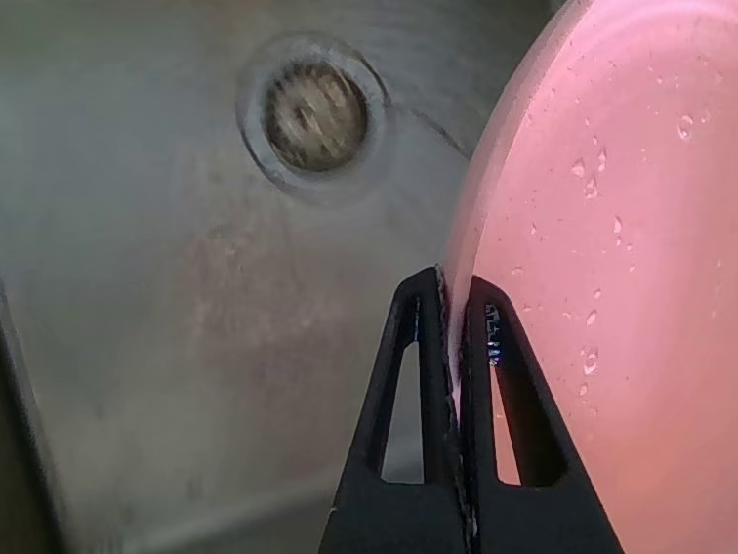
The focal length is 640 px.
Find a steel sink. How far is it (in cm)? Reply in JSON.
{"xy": [166, 283], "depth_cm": 44.1}
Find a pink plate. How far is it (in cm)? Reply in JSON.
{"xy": [691, 283], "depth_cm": 19.3}
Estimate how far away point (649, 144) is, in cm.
16.7
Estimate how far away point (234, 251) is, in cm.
46.1
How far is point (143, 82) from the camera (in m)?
0.435
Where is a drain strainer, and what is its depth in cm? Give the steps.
Location: (316, 116)
Edges: (313, 172), (318, 61)
Size in the image = sqrt((318 - 313)**2 + (172 - 61)**2) = 111 px
Actual size ~ 8.5 cm
Depth = focal length * actual size / size in the image = 640 * 8.5 / 111 = 49.0 cm
